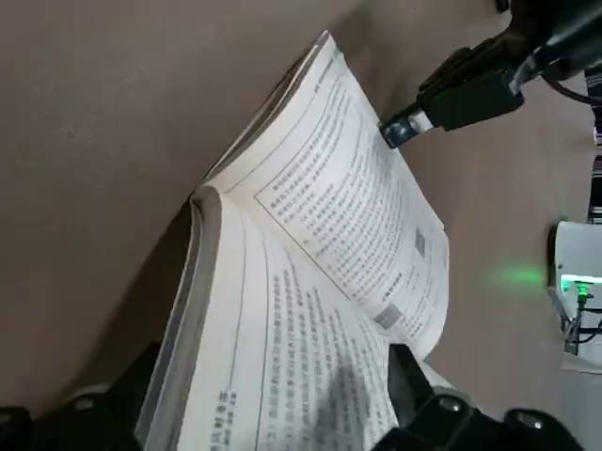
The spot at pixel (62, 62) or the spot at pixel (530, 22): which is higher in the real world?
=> spot at pixel (530, 22)
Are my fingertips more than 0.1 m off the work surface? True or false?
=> False.
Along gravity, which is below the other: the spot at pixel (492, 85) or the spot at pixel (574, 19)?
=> spot at pixel (492, 85)
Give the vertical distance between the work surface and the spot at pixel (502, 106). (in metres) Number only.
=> 0.102
